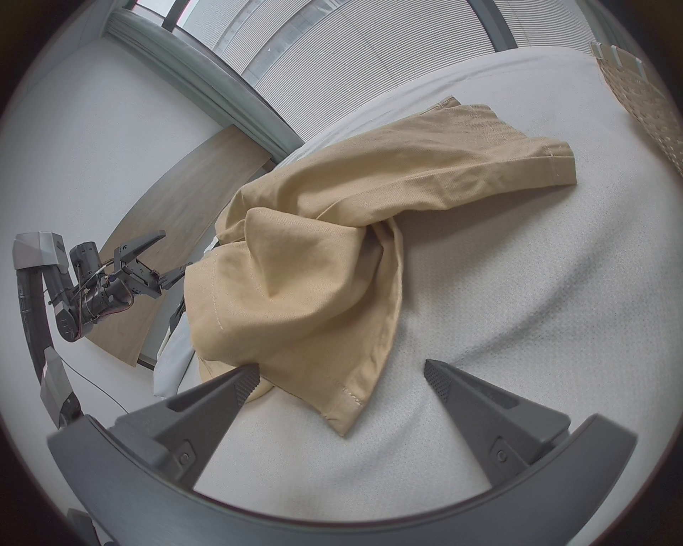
depth of the spot at x=313, y=370 (mm) = 86
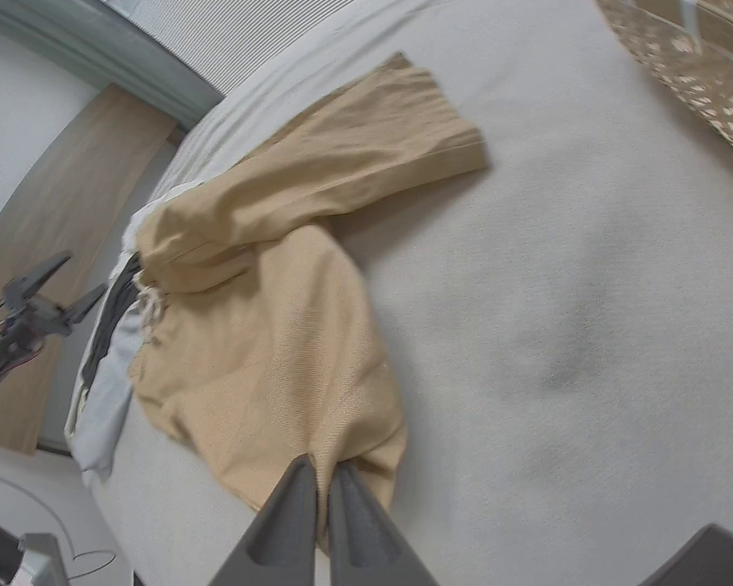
depth of the spot at x=346, y=328 (mm) = 112
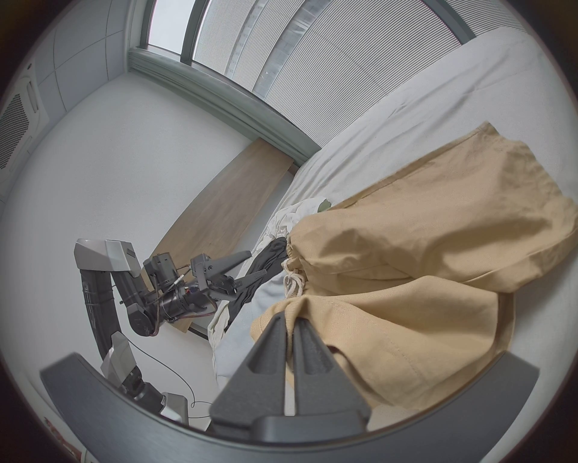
depth of the spot at x=241, y=99 (mm) = 960
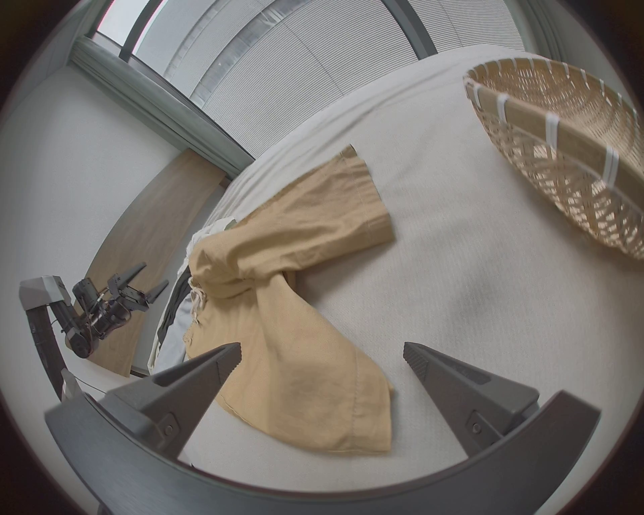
depth of the spot at x=319, y=122 (mm) = 587
